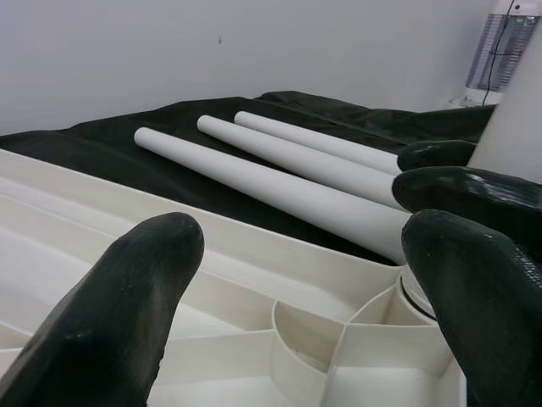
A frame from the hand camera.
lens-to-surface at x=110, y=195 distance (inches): 12
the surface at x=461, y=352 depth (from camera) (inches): 3
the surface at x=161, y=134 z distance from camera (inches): 19
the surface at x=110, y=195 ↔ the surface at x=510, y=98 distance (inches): 12
